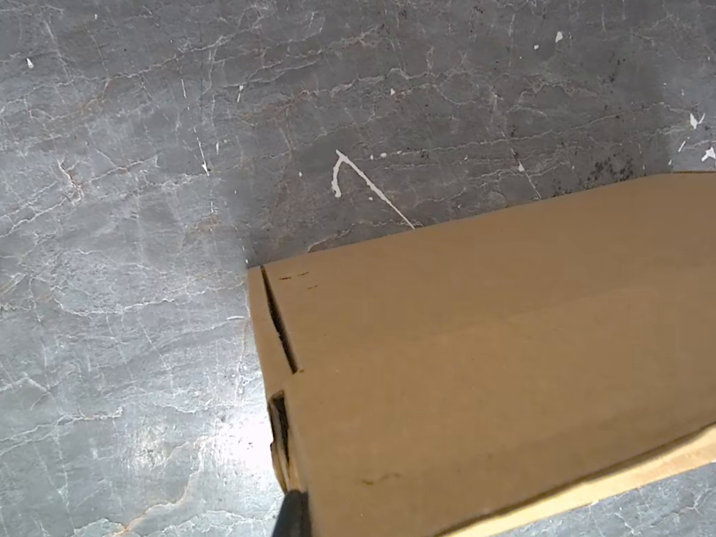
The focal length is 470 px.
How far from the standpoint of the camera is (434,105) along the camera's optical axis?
28.3 cm

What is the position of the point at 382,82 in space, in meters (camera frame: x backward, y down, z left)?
(-0.273, -0.102, -0.013)

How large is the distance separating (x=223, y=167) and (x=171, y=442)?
0.497 feet

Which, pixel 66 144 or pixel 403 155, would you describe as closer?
pixel 66 144

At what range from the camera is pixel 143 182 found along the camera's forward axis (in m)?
0.247

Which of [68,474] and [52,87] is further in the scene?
[68,474]

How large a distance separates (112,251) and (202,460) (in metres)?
0.125

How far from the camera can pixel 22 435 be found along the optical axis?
0.247 meters

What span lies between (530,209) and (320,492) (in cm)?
24.4

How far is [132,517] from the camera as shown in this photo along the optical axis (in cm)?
26.8

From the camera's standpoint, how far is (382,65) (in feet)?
0.893

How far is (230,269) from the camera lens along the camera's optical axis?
10.40 inches

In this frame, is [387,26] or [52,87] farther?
[387,26]

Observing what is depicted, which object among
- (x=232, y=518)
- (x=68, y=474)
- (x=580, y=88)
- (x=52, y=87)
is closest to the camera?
(x=52, y=87)

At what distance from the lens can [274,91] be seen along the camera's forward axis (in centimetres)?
25.8

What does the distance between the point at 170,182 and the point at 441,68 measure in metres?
0.170

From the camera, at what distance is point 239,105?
255 mm

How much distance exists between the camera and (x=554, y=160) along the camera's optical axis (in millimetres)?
308

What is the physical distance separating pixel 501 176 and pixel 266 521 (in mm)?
246

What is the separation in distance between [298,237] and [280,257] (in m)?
0.015

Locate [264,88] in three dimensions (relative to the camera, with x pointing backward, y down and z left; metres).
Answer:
(-0.257, -0.095, 0.053)

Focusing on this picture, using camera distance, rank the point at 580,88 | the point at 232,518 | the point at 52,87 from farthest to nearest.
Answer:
the point at 580,88, the point at 232,518, the point at 52,87

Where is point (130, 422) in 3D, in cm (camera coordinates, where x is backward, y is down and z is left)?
(-26.1, 8.2, 13.1)
